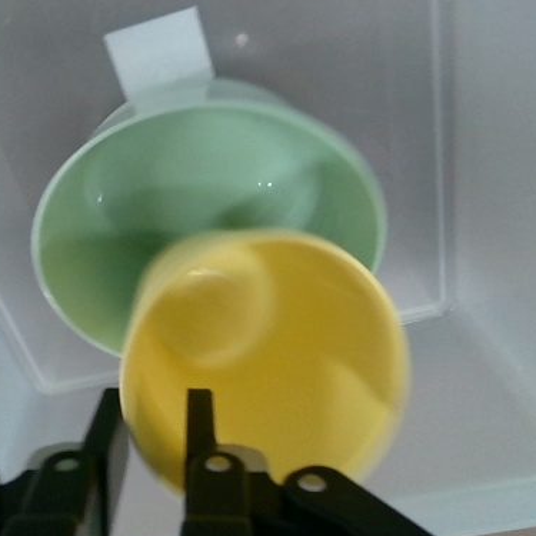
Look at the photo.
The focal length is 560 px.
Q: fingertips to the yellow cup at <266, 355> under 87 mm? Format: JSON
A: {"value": true}
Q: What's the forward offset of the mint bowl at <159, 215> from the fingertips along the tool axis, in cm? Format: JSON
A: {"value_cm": 7.3}
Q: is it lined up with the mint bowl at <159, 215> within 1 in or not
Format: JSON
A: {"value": false}
